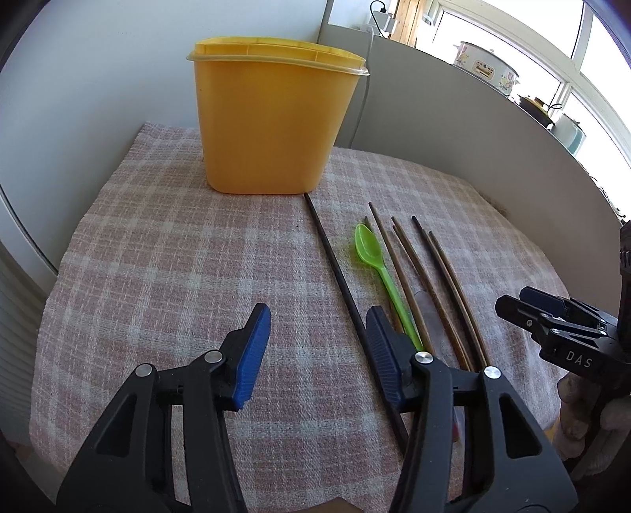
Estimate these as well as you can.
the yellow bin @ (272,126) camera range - 17 centimetres.
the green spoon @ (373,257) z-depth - 20 centimetres.
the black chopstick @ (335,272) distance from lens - 19 centimetres.
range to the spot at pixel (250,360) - 8 centimetres.
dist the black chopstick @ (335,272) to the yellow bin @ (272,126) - 12 centimetres.
